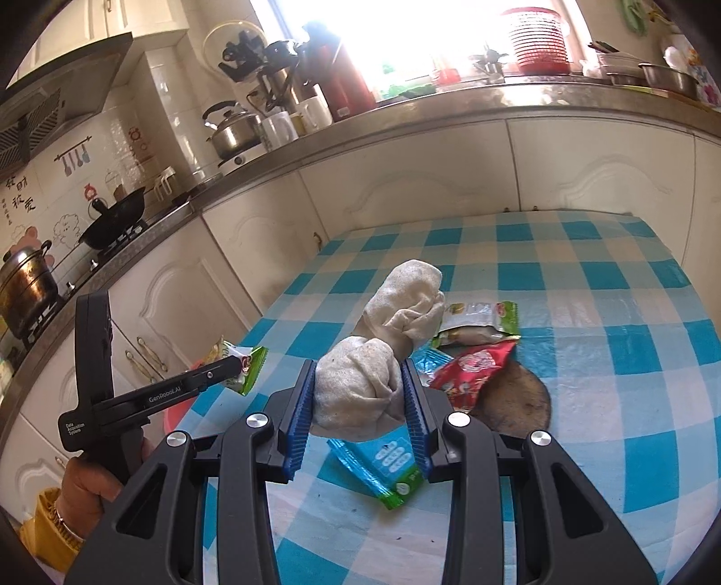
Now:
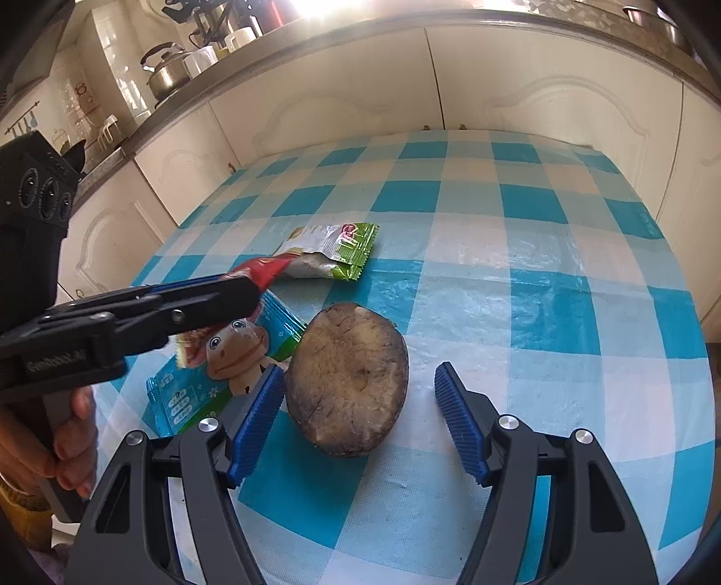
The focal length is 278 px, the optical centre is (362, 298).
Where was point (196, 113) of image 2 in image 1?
[281, 180]
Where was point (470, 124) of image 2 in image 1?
[541, 206]
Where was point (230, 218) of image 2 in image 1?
[354, 290]
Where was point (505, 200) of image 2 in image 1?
[587, 276]
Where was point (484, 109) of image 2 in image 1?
[551, 192]
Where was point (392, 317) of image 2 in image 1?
[545, 368]
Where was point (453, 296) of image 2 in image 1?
[577, 349]
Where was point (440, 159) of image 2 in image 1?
[530, 242]
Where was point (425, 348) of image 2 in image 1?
[570, 384]
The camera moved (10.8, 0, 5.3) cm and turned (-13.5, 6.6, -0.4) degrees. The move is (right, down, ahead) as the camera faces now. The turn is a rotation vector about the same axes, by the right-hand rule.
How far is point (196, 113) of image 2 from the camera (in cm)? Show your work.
In image 1: (281, 180)
Lens distortion: too large to triangulate
Depth ≈ 39.2 cm
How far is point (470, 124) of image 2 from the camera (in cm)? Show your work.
In image 1: (541, 206)
Lens distortion: too large to triangulate
Depth ≈ 31.0 cm
